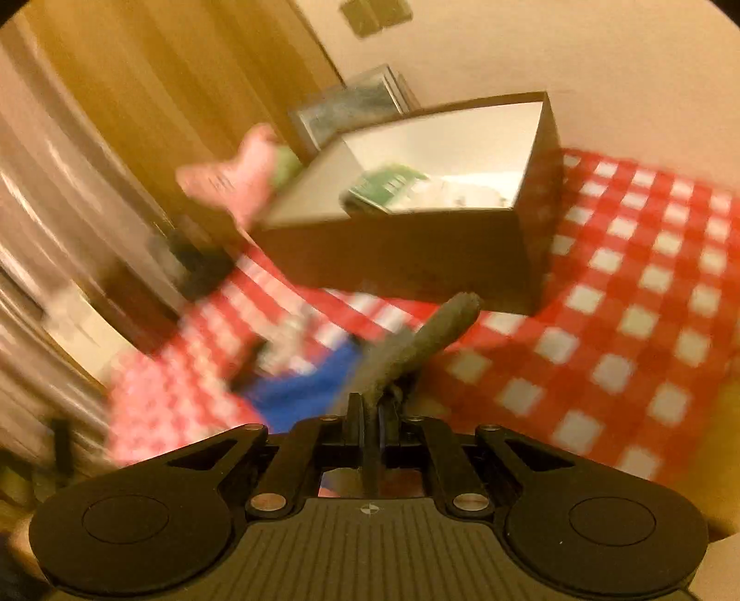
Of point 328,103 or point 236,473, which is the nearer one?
point 236,473

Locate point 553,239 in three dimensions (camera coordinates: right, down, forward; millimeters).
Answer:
(192, -84, 318)

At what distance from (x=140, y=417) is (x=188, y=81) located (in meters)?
0.647

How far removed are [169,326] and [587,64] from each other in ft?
2.605

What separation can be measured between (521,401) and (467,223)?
0.141 meters

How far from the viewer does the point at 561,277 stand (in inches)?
11.49

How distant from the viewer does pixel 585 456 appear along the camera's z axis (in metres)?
0.194

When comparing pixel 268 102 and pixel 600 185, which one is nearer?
pixel 600 185

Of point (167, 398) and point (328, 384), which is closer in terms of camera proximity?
point (328, 384)

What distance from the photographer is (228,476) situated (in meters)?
0.064

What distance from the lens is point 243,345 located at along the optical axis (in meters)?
0.469

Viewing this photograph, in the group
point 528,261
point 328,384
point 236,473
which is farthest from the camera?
point 328,384

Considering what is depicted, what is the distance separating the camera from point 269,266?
572 mm

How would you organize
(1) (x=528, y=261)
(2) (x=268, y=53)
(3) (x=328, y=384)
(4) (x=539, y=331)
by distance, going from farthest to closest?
1. (2) (x=268, y=53)
2. (3) (x=328, y=384)
3. (4) (x=539, y=331)
4. (1) (x=528, y=261)

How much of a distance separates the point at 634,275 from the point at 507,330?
139 mm

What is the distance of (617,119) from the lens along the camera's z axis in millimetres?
304

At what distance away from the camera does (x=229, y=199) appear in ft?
1.926

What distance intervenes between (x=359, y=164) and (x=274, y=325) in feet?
1.017

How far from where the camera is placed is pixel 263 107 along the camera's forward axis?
0.616m

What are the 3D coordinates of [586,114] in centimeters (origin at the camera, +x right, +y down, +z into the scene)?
(29.4, -27.9, 34.0)

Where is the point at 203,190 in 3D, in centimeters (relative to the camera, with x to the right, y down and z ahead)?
(-32.2, -25.1, 58.3)

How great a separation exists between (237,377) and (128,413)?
31.5 cm

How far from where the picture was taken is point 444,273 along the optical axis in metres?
0.296
